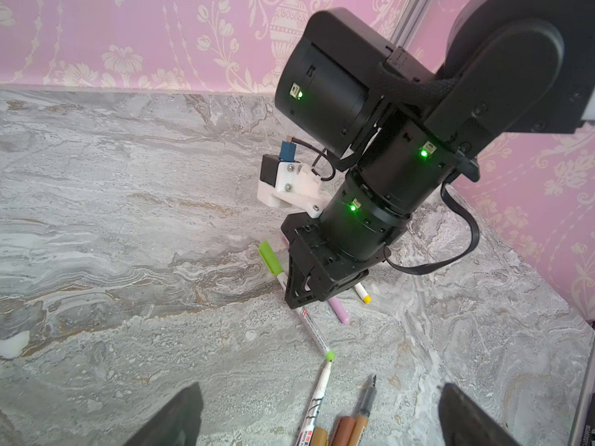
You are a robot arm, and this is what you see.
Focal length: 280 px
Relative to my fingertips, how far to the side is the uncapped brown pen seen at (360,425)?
4 cm right
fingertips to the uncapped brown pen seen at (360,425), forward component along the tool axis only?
10 cm
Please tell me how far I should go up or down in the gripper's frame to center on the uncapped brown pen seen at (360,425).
17 cm down
